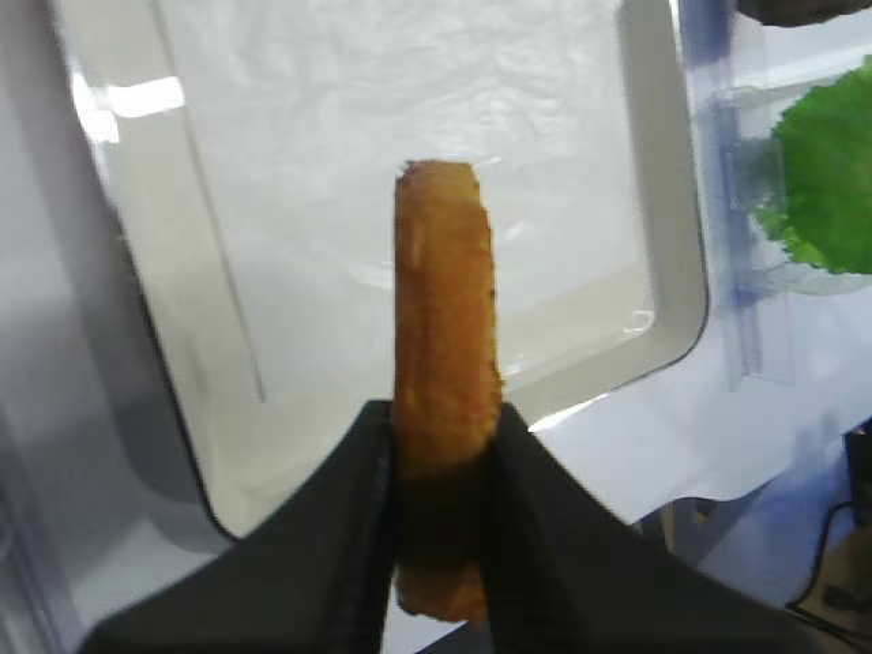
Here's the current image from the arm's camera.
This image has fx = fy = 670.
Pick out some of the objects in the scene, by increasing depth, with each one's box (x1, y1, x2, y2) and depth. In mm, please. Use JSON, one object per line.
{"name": "brown object", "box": [394, 161, 501, 621], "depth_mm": 101}
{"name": "white rectangular tray", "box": [57, 0, 706, 534], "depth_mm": 258}
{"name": "green leafy vegetable", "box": [756, 56, 872, 274], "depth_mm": 334}
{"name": "clear plastic container", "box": [719, 11, 872, 296], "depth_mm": 369}

